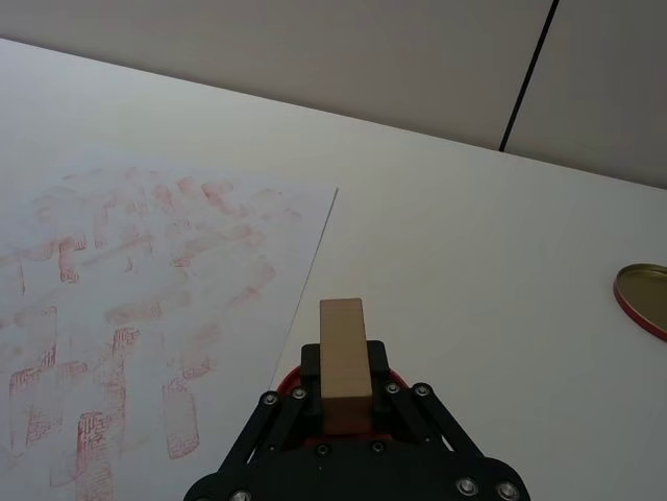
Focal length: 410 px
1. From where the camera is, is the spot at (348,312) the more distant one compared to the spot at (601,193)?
nope
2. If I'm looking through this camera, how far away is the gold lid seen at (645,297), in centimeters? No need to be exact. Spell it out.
twenty-four centimetres
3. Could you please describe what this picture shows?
A black gripper holds a tan rectangular block over a white table, with a sheet of paper covered in reddish smudges and prints on the left and part of a round, gold-coloured lid-like object with a red rim on the right.
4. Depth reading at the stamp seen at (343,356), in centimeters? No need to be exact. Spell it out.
sixteen centimetres
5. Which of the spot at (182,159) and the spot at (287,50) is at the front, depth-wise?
the spot at (182,159)
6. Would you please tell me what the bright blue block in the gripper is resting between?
The block is actually tan rather than bright blue, and it is held between the gripper's black jaws.
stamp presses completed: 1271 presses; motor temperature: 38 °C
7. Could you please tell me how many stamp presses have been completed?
1271 stamp presses have been completed.
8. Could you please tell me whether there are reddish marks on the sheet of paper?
Yes, the white paper has many reddish marks on it.
